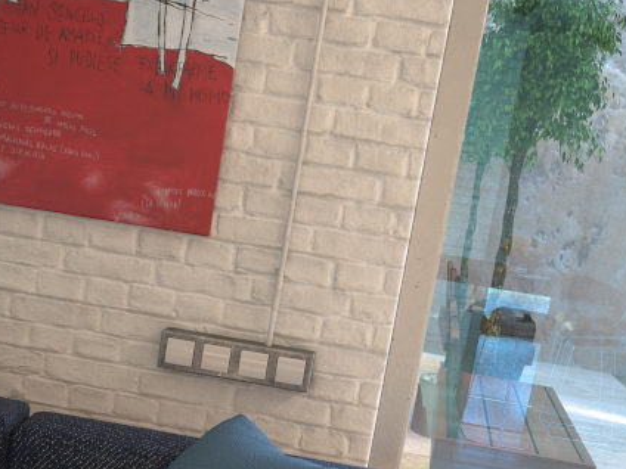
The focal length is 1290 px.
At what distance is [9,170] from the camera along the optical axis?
3.41m

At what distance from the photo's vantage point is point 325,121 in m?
3.38

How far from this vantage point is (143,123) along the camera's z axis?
3377mm

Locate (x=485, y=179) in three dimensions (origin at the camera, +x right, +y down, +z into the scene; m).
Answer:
(0.44, -0.13, 3.45)

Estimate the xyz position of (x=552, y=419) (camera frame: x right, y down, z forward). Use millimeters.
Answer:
(637, 493, 3456)

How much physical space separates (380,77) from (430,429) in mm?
926

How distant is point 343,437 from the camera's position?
134 inches

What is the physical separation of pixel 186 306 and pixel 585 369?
1060mm

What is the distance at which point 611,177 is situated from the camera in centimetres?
343

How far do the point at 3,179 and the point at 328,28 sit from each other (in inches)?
36.1

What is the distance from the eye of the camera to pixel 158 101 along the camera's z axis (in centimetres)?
337

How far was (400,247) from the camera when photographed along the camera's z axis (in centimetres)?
337

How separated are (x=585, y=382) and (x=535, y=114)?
2.30ft

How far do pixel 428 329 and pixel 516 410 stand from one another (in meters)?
0.32

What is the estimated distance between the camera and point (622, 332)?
135 inches

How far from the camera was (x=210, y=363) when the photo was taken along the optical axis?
3.33 metres

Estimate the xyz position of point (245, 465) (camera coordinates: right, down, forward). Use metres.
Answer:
(-0.14, 0.49, 2.74)

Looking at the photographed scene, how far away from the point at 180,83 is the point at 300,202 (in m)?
0.43
